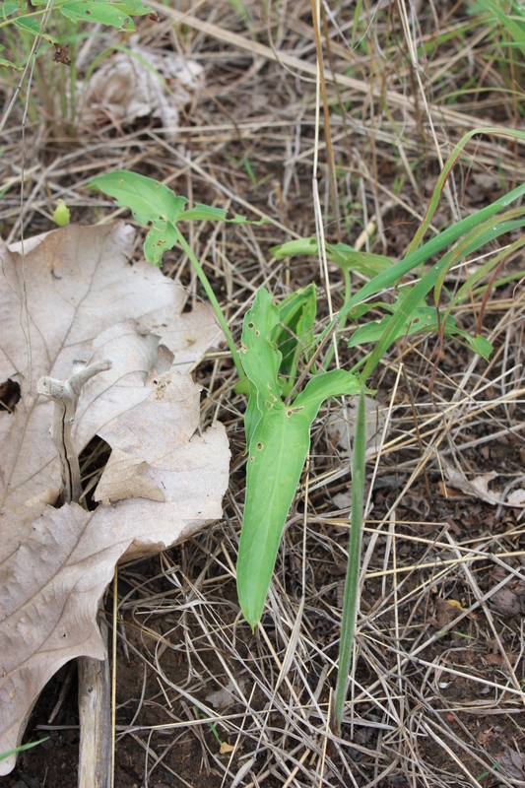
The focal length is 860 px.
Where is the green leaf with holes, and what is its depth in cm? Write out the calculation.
Location: (273, 450)
Opposite edges: (252, 627), (267, 291)
Span in the image = √((267 - 252)² + (627 - 291)²) = 336 px
Actual span ≈ 14.6 cm
Distance from the camera = focal length × actual span / span in the image = 860 × 14.6 / 336 = 37.4 cm
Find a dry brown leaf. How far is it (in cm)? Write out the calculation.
Location: (140, 87)
Opposite edges: (80, 97), (199, 76)
Span in the image = √((199 - 80)² + (97 - 76)²) = 121 px
Actual span ≈ 8.6 cm
Distance from the camera = focal length × actual span / span in the image = 860 × 8.6 / 121 = 61.1 cm
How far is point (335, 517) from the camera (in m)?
0.429
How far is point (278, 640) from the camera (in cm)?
39.4
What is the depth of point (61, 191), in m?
0.554
